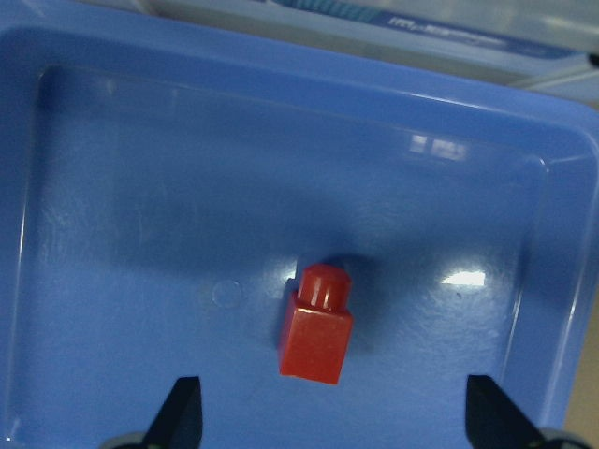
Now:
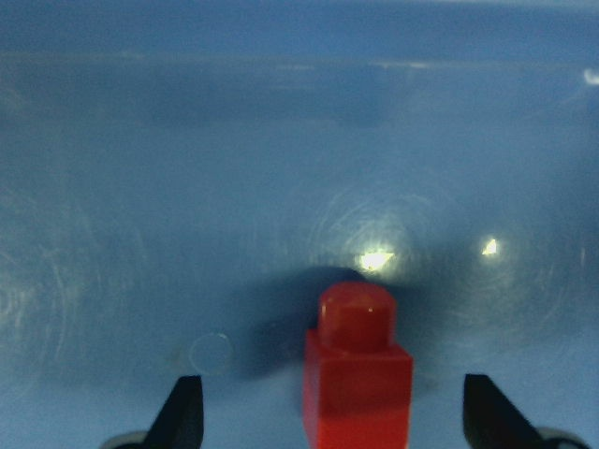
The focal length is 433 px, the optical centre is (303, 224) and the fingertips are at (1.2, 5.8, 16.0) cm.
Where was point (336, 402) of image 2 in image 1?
[299, 340]
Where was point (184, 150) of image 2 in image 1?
[238, 157]
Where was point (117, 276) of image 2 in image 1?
[177, 230]
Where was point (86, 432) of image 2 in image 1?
[136, 331]
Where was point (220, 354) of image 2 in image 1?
[232, 295]
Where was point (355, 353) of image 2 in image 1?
[317, 309]
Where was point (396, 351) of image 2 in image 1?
[345, 314]
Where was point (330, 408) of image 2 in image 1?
[294, 344]
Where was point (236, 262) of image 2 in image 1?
[254, 236]
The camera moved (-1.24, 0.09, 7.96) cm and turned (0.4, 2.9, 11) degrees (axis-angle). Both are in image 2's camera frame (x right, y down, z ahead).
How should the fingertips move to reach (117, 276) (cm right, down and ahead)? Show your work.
Same point in image 1: (177, 230)
Lens distortion: small
Without the rotation = (177, 230) rotated by (-0.4, -2.9, -11) degrees = (157, 260)
Shift in x = 157 - 117 = 40 px
Pixels from centre = 157 - 303 = -146 px
Depth = (focal length · move right - pixels from centre · move ahead) / shift = (433 · (-1.24) - (-146) · 7.96) / 40 = (-536.92 - (-1162.16)) / 40 = 625.24 / 40 = 15.6 cm
Right of the camera = (x - centre x) · depth / focal length = (117 - 303) · 15.6 / 433 = -6.7 cm
Down from the camera = (y - centre y) · depth / focal length = (276 - 224) · 15.6 / 433 = 1.9 cm
Offset = (right, down, depth) - fingertips = (-6.7, 1.9, 15.6) - (1.2, 5.8, 16.0) = (-7.9, -3.9, -0.4) cm
Would the fingertips close on that exact spot? no
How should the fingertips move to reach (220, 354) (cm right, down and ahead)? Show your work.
Same point in image 1: (232, 295)
Lens distortion: small
Without the rotation = (232, 295) rotated by (-0.4, -2.9, -11) degrees = (225, 313)
Shift in y = 313 - 354 = -41 px
Pixels from centre = 313 - 224 = 89 px
Depth = (focal length · move down - pixels from centre · move ahead) / shift = (433 · 0.09 - 89 · 7.96) / (-41) = (38.97 - 708.44) / (-41) = -669.47 / (-41) = 16.3 cm
Right of the camera = (x - centre x) · depth / focal length = (220 - 303) · 16.3 / 433 = -3.1 cm
Down from the camera = (y - centre y) · depth / focal length = (354 - 224) · 16.3 / 433 = 4.9 cm
Offset = (right, down, depth) - fingertips = (-3.1, 4.9, 16.3) - (1.2, 5.8, 16.0) = (-4.3, -0.9, 0.3) cm
Would the fingertips close on that exact spot? maybe
